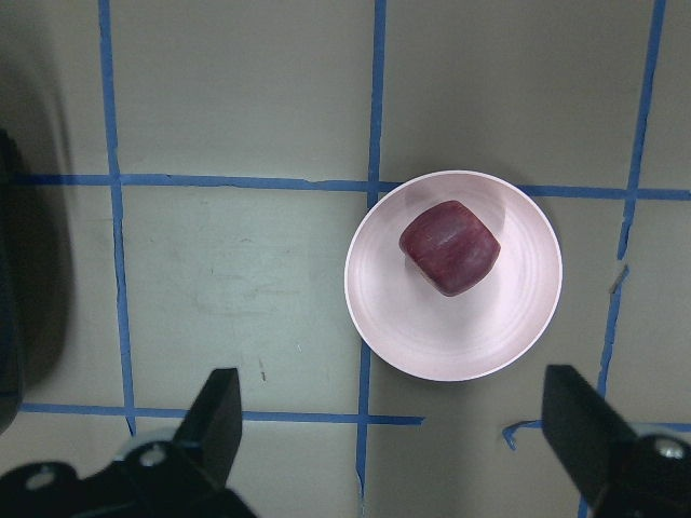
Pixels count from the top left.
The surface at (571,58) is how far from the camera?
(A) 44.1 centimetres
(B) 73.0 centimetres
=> (A)
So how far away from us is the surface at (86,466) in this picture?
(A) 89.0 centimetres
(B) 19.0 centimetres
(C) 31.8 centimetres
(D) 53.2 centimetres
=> (D)
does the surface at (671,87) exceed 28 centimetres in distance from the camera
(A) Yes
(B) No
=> (A)
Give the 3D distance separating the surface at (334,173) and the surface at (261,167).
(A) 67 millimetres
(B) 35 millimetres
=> (A)
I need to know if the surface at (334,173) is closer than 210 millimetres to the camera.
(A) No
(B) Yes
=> (A)
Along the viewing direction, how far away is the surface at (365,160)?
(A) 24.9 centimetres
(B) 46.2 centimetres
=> (B)
